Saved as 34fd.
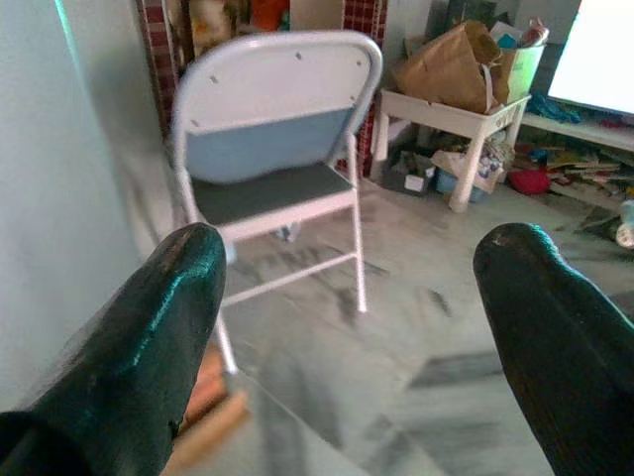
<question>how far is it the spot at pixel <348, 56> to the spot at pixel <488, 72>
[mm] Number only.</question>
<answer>800</answer>
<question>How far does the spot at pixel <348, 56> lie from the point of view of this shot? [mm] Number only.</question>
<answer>724</answer>
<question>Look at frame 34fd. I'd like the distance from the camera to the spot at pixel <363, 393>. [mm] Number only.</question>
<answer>901</answer>
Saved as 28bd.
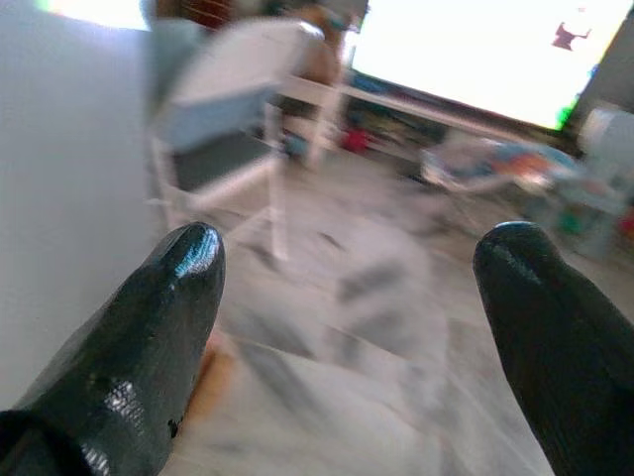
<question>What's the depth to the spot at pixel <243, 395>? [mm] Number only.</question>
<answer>894</answer>
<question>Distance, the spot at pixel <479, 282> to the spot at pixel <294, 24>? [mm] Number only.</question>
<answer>881</answer>
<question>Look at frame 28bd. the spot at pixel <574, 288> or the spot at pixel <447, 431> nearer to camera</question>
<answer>spot at pixel <574, 288></answer>
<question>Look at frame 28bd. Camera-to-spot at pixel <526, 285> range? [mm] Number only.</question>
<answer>81</answer>
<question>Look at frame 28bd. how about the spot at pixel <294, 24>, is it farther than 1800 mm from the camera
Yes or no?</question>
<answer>no</answer>
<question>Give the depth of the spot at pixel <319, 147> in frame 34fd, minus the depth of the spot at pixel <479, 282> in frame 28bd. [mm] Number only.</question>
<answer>840</answer>
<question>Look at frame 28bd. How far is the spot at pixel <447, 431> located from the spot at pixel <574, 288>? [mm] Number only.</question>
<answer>1001</answer>
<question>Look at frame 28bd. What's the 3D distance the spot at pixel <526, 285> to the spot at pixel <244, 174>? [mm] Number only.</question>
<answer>924</answer>
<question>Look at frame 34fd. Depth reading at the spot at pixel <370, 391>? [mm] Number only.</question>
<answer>905</answer>
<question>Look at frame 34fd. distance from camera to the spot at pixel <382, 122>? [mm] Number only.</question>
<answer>1610</answer>
